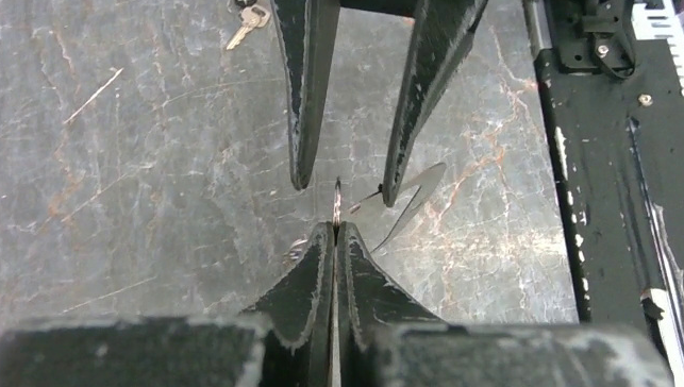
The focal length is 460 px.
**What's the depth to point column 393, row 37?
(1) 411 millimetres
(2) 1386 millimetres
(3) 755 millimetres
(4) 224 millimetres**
(1) 411 millimetres

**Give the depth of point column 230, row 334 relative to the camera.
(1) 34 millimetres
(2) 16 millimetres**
(1) 34 millimetres

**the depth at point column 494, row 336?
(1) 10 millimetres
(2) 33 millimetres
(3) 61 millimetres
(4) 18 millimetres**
(2) 33 millimetres

